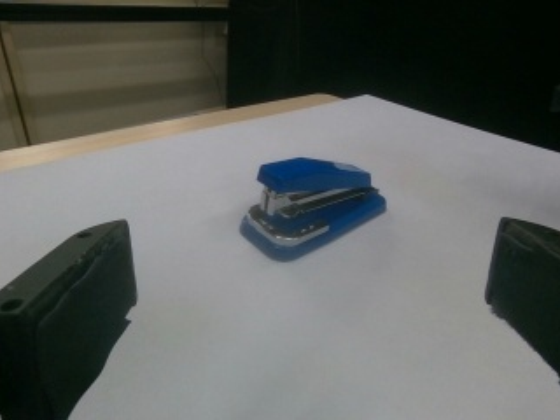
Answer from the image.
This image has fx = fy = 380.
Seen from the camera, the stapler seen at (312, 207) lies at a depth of 11.5 inches.
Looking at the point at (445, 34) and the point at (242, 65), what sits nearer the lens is the point at (445, 34).
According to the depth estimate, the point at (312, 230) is 11.1 inches from the camera.
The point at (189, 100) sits 69.4 inches from the camera.
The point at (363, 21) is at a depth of 39.7 inches.
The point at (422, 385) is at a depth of 7.8 inches.
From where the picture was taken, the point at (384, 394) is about 7.6 inches away.
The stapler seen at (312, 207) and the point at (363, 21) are 35.2 inches apart.
